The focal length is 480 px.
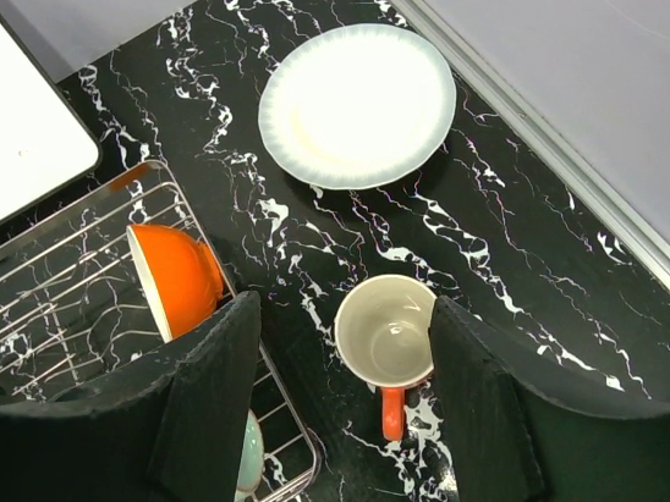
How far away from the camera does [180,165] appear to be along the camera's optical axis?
563 mm

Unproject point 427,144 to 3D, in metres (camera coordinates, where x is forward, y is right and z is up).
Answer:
(0.468, 0.091, 0.105)

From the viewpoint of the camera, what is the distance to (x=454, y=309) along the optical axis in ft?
0.411

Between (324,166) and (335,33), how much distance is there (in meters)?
0.168

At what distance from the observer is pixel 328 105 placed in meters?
0.532

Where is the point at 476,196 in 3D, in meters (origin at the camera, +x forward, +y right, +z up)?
(0.480, 0.143, 0.056)

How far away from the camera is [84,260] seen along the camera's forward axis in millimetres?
539

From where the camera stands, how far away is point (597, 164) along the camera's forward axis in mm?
499

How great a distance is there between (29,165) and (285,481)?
0.439 meters

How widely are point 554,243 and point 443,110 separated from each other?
0.556 ft

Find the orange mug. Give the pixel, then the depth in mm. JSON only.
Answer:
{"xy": [386, 332], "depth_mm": 379}

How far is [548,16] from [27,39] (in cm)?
60.2

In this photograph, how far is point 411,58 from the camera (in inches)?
20.15

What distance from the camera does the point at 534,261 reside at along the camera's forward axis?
44.6 centimetres

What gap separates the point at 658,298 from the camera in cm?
41.4

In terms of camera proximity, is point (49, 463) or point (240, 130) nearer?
point (49, 463)

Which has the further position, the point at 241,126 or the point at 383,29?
the point at 241,126

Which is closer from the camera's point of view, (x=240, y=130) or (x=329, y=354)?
(x=329, y=354)
